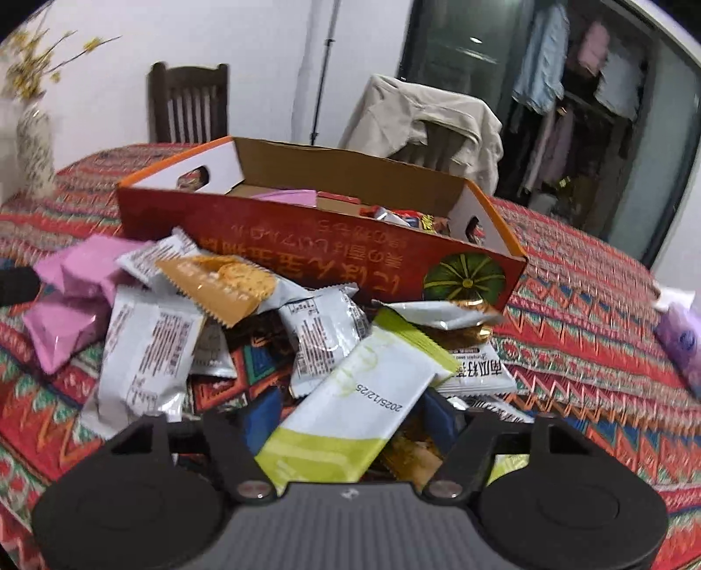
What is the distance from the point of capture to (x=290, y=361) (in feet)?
0.63

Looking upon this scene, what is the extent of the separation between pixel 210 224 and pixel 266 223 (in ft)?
0.15

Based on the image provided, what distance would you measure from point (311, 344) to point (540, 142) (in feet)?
10.70

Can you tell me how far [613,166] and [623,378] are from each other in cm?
384.5

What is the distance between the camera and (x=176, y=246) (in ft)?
0.59

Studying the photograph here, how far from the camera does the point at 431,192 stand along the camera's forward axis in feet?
1.29

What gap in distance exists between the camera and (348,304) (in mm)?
195

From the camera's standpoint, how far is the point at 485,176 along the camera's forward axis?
1.02 metres

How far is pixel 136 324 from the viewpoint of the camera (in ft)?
0.46

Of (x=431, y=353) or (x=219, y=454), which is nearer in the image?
(x=219, y=454)

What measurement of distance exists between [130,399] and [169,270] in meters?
0.07

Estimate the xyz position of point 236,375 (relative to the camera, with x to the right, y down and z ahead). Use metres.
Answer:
(-0.065, 0.033, 0.175)

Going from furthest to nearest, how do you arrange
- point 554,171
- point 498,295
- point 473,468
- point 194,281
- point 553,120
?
point 554,171 > point 553,120 > point 498,295 > point 194,281 > point 473,468

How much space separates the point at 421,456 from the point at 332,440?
1.62 inches

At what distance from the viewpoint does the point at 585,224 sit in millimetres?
2985

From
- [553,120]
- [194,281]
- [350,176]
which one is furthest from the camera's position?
[553,120]

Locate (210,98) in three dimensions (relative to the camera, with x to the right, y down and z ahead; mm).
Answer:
(-491, -762, 871)

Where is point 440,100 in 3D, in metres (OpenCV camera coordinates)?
(0.311, -0.754, 0.925)

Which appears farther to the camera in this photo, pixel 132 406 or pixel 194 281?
pixel 194 281

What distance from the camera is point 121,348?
0.438 feet

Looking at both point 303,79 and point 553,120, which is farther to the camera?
point 553,120

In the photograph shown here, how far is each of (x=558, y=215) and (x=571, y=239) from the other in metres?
3.42

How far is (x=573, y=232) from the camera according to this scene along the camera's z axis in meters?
0.58
